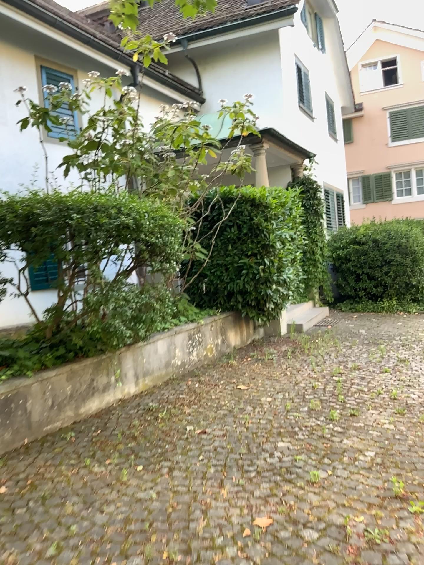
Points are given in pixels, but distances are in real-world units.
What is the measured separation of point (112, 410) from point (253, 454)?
5.24 ft

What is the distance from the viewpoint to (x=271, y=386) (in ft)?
16.0

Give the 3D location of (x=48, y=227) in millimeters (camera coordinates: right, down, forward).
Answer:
(-1275, -385, 3707)

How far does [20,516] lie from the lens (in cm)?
250

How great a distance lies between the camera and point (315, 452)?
128 inches

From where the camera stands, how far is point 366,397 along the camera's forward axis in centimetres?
442

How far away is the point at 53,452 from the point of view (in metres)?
3.37

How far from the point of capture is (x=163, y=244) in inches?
175

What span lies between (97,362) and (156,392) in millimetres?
730

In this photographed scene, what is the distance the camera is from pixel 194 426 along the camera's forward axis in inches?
151

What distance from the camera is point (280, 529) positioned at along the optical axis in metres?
2.33

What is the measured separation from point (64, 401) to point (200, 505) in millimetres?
1892

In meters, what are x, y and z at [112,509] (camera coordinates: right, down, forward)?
(-0.53, 1.27, 2.56)

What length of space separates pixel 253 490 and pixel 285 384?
2.27 metres

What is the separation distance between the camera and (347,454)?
320 cm

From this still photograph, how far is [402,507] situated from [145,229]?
2.81 meters

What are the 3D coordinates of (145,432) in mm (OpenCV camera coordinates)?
(-514, 1231, 3719)
